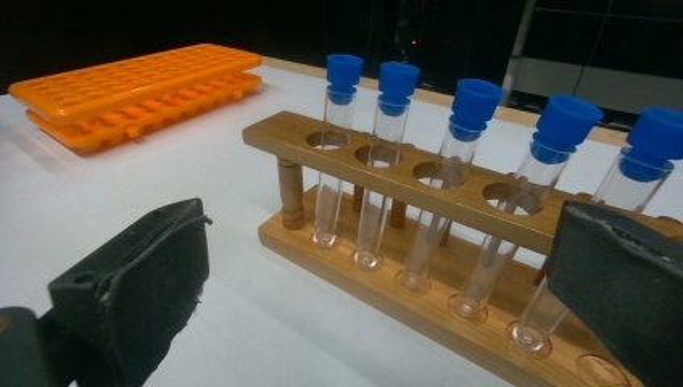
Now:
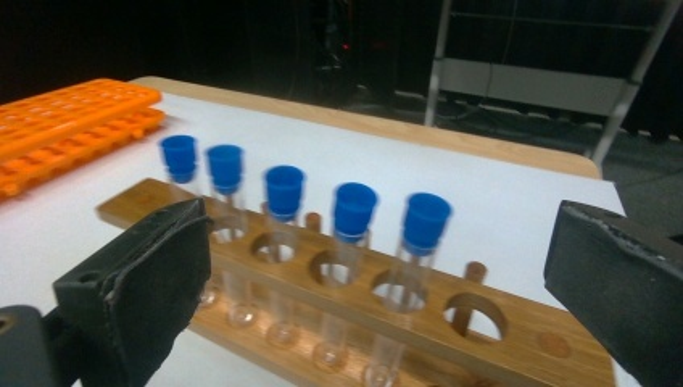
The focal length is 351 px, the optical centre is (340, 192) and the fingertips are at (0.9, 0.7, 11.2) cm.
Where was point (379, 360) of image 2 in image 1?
[526, 321]
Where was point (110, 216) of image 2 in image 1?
[257, 139]
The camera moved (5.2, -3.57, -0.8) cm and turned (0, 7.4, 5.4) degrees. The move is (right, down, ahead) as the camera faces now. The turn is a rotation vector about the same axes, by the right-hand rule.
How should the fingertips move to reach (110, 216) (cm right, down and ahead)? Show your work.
Same point in image 1: (257, 139)
Lens distortion: small
Without the rotation = (257, 139) rotated by (0, -7.4, -5.4) degrees = (202, 147)
Parallax in x = 202 - 110 = 92 px
Pixels from centre = 202 - 340 = -138 px
Depth = (focal length · move right - pixels from centre · move ahead) / parallax = (351 · 5.2 - (-138) · (-0.8)) / 92 = (1825.2 - 110.4) / 92 = 1714.8 / 92 = 18.6 cm
Right of the camera = (x - centre x) · depth / focal length = (110 - 340) · 18.6 / 351 = -12.2 cm
Down from the camera = (y - centre y) · depth / focal length = (216 - 192) · 18.6 / 351 = 1.3 cm
Offset = (right, down, depth) - fingertips = (-12.2, 1.3, 18.6) - (0.9, 0.7, 11.2) = (-13.1, 0.6, 7.4) cm
Would the fingertips close on that exact spot? no
